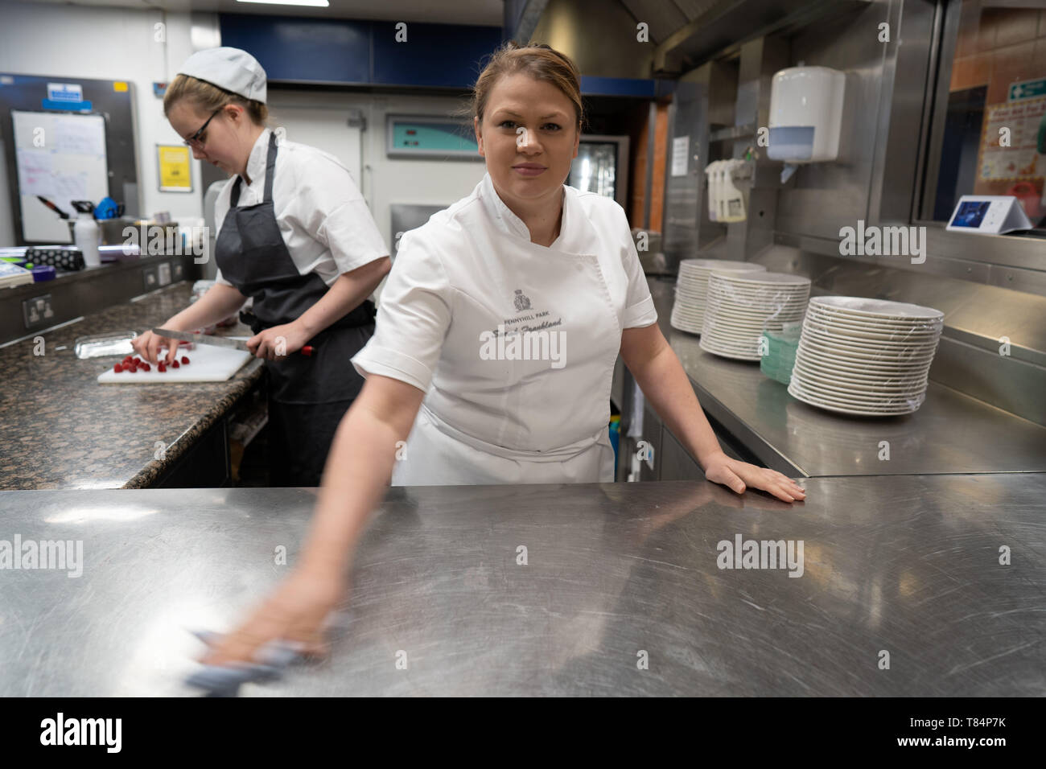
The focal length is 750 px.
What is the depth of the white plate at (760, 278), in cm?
224.4
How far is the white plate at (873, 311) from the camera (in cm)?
162.4
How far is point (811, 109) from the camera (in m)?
2.502
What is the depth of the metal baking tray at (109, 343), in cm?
233.0
